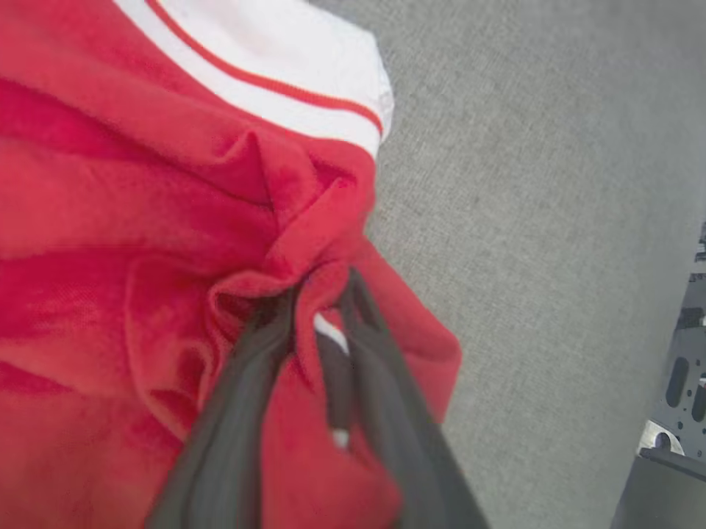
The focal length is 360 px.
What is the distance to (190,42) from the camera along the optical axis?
0.347 ft

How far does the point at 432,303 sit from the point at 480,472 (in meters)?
0.065

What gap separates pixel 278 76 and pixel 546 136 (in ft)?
0.377

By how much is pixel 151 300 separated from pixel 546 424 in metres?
0.152

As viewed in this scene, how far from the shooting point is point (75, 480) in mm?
96

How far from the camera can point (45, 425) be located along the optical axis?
94 mm

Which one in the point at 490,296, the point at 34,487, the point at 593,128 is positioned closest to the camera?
the point at 34,487

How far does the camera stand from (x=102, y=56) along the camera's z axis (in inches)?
3.78

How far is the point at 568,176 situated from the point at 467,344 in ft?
0.288

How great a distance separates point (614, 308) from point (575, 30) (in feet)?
0.429

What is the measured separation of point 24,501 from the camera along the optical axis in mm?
91

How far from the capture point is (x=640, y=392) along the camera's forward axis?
0.547ft

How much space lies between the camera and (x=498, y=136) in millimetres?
146

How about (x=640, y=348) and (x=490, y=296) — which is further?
(x=640, y=348)

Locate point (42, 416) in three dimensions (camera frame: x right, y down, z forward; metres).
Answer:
(-0.088, 0.043, 0.094)

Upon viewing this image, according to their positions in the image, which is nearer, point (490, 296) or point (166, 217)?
point (166, 217)

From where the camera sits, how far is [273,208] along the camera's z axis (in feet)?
0.347

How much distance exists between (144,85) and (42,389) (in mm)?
92

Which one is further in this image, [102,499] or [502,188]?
[502,188]

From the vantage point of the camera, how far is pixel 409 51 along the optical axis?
13.7cm

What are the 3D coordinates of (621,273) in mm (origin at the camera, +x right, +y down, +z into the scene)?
(120, 4, 166)

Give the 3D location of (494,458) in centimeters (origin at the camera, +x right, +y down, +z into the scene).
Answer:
(5.2, 7.2, 13.7)

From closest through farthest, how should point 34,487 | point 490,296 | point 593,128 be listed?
1. point 34,487
2. point 490,296
3. point 593,128
